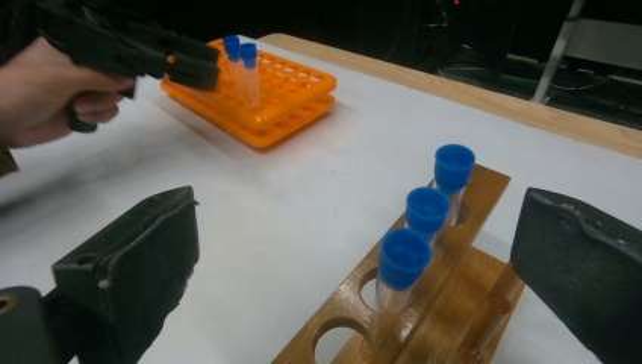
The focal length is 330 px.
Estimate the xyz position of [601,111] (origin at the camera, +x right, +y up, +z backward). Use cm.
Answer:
(126.7, 32.0, -146.3)

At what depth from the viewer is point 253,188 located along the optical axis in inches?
12.57

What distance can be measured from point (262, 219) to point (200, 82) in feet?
0.45

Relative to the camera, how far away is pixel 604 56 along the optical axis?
130.4cm

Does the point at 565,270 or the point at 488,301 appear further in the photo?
the point at 488,301

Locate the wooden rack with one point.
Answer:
(455, 273)

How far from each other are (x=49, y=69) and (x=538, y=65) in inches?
86.17

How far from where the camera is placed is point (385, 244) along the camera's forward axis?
0.357ft

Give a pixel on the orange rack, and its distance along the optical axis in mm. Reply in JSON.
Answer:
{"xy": [288, 97], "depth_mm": 356}

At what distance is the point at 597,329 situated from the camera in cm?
6.7

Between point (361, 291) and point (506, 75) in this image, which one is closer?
point (361, 291)

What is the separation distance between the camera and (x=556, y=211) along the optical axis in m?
0.07

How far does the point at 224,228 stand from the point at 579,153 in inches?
13.93

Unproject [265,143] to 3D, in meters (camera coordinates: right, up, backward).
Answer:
(-0.057, 0.041, -0.346)

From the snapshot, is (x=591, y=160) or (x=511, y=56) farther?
(x=511, y=56)

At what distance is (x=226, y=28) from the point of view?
1.32 meters

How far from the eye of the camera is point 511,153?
33.6 centimetres

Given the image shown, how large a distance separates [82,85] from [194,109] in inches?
6.16

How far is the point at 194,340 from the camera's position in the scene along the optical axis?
214 millimetres
